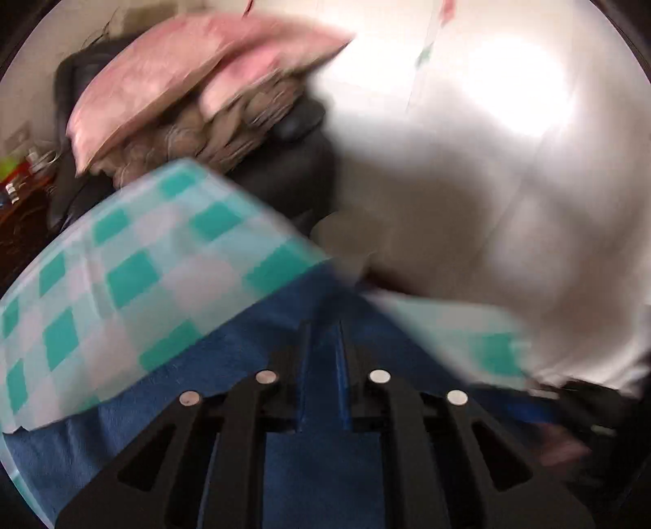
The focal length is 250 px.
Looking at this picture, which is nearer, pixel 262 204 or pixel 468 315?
pixel 468 315

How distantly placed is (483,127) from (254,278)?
2.354ft

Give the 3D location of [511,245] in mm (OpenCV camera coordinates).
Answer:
(618, -73, 654)

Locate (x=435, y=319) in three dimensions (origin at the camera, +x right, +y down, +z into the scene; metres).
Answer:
(0.144, 0.066, 0.295)

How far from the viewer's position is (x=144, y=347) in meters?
0.158

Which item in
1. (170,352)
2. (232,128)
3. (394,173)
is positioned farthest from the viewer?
(394,173)

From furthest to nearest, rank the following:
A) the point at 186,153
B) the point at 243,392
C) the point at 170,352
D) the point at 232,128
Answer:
the point at 232,128
the point at 186,153
the point at 170,352
the point at 243,392

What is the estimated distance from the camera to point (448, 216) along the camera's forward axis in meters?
0.755

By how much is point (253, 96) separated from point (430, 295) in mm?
965

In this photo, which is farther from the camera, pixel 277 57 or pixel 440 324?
pixel 277 57

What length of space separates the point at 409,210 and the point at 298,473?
865mm

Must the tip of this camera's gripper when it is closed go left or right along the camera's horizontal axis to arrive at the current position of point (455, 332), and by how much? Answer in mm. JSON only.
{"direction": "right", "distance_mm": 160}

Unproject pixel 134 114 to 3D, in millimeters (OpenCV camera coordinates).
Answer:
(-365, -295, 307)

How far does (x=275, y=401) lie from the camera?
0.066 meters

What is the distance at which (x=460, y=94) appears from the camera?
0.498 meters

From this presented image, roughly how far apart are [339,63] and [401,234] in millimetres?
670

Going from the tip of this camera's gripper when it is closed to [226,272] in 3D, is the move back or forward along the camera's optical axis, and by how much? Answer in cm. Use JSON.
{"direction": "forward", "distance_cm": 8.4}

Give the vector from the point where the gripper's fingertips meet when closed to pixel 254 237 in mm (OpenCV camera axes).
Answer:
(-70, -66, 114)

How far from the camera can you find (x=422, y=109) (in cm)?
59.5

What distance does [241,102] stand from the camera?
1.646ft

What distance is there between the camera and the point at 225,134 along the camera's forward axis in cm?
52.6

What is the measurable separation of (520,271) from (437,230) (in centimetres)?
34.3

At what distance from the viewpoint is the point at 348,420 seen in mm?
60

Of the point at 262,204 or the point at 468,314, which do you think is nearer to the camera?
the point at 468,314

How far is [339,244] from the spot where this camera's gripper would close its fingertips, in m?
0.788

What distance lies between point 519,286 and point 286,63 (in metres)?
1.031

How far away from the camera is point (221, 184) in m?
0.298
